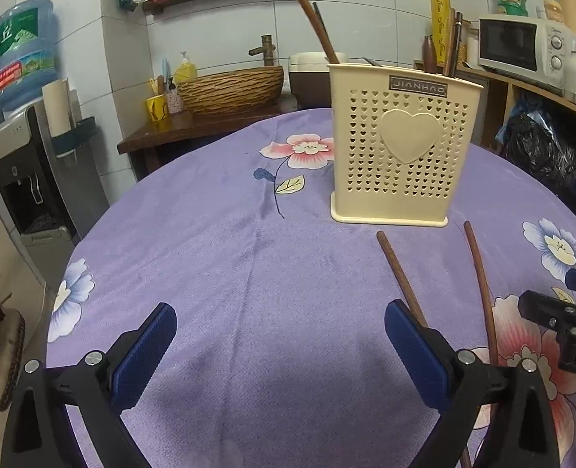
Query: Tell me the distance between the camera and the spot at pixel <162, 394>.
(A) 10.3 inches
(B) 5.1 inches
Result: (B) 5.1 inches
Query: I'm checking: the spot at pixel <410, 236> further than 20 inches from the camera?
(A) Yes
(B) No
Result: (B) No
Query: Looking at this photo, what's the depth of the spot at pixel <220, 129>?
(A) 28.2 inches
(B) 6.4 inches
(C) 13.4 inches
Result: (A) 28.2 inches
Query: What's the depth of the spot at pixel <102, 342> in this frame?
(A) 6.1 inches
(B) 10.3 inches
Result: (A) 6.1 inches
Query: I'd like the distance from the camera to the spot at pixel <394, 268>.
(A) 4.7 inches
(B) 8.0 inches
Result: (B) 8.0 inches
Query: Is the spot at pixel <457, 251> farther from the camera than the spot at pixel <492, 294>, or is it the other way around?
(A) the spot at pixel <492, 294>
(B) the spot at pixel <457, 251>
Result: (B) the spot at pixel <457, 251>
